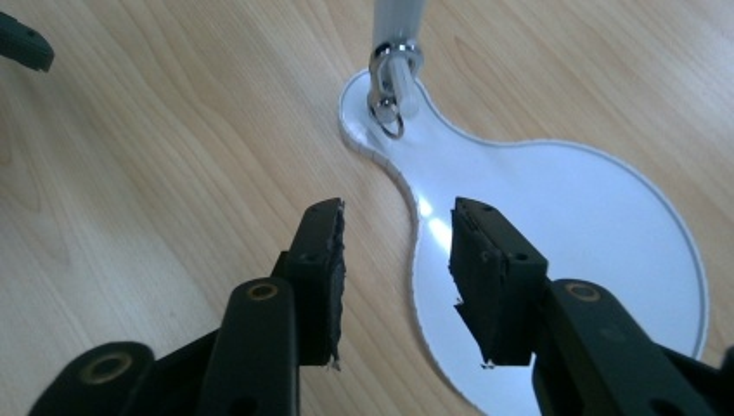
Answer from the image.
Find the depth of the point at 686,241. Approximately 22.0 centimeters
Compute the depth of the point at 480,139 in camera coordinates. Approximately 23.0 centimeters
Let me know the depth of the point at 613,177. Approximately 22.8 centimeters
